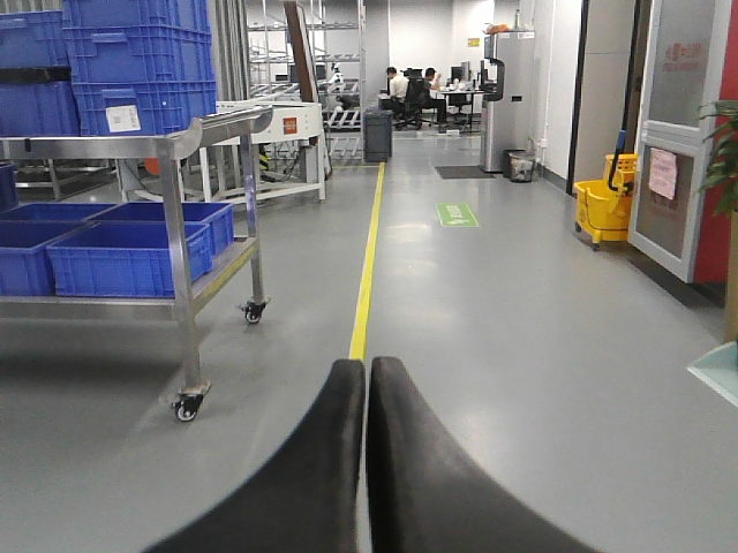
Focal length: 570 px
The spot at (34, 492) vs the spot at (486, 343): is the first one farther from the camera?
Answer: No.
What's the length of the vector from the spot at (34, 492) to the spot at (46, 338)?
Answer: 1.03 meters.
Need depth of the spot at (521, 293) from the camera.
Answer: 2.77 meters.
Identify the one closer to the camera: the spot at (687, 61) or the spot at (456, 232).
Answer: The spot at (687, 61).
Looking at this photo, what's the depth of the spot at (253, 183)?
Answer: 2.31 meters.
depth from camera for the spot at (46, 338)
Answer: 2.37 meters.
